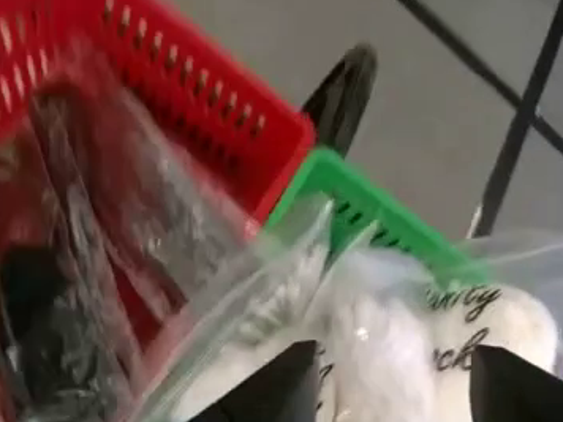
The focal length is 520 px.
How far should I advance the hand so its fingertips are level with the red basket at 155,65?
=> 12.8cm
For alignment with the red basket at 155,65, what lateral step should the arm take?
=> left: 8.7cm
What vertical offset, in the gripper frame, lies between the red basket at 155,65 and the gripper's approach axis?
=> up: 6.1cm
